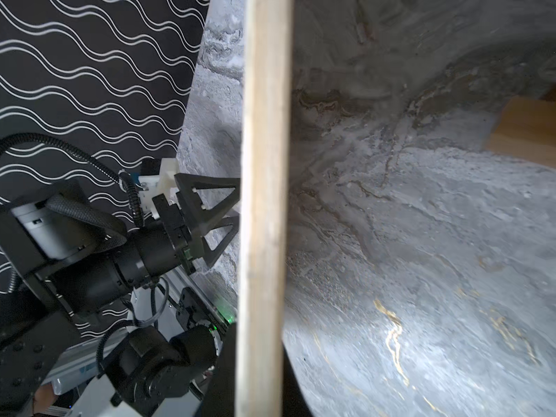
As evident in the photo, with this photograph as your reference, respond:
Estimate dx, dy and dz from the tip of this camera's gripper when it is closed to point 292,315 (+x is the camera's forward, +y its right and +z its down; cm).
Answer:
(20.6, 2.5, 7.7)

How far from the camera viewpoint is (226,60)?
368 mm

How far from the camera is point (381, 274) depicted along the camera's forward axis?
0.24 m

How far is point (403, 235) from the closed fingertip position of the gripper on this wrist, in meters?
0.19

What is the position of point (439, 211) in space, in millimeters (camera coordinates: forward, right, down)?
(219, 140, 2)

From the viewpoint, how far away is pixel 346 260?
10.39 inches

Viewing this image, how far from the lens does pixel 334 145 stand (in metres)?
0.27

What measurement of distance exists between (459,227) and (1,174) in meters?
0.58

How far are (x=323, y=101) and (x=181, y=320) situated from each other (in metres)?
0.42

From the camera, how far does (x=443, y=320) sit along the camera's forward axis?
21.8 centimetres

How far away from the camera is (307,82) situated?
0.952ft

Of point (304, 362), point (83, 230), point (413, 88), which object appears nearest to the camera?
point (83, 230)

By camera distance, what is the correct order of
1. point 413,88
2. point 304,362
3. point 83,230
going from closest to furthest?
point 83,230 → point 413,88 → point 304,362

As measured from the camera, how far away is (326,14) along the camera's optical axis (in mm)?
276

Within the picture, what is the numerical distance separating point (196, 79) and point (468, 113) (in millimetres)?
398

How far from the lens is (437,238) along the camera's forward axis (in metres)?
0.22

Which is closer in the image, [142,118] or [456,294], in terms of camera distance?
[456,294]

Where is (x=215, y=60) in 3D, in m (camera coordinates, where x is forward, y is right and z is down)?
(0.382, -0.106, -0.232)

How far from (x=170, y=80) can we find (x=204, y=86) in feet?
0.33

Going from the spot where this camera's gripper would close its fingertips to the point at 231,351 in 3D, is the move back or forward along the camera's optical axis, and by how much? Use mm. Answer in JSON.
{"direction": "back", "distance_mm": 21}

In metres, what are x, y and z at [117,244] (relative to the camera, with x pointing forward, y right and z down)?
(0.231, -0.168, 0.035)

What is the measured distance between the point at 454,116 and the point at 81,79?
0.49 meters

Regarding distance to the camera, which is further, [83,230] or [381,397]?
[381,397]

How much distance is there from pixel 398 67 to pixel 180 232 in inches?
10.43

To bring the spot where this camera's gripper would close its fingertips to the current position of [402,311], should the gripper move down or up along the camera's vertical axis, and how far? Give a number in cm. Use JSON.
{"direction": "down", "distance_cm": 4.2}

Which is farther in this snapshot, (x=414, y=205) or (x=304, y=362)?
(x=304, y=362)

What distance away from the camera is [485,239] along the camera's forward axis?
0.20 m
